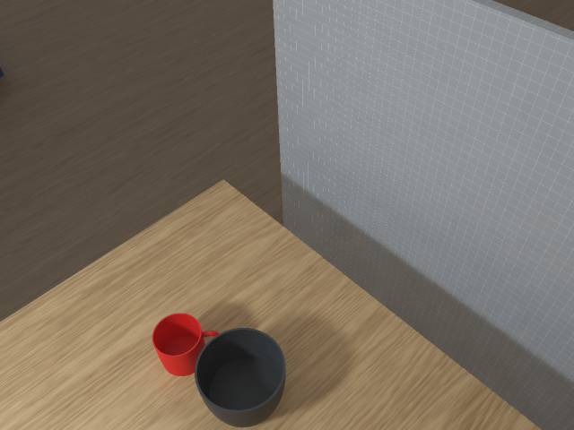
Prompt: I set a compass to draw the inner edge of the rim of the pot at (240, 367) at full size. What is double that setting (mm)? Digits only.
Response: 143

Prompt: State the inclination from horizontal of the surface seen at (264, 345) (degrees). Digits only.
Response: 86

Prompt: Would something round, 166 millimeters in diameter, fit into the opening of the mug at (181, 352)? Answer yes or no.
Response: No

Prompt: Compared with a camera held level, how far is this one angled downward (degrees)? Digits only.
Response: 48

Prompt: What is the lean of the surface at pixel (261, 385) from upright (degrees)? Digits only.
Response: 90

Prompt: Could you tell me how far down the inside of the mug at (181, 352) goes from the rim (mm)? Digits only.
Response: 77

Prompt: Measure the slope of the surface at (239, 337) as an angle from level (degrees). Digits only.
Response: 87

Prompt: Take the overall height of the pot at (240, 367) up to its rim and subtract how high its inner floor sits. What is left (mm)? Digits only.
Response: 85

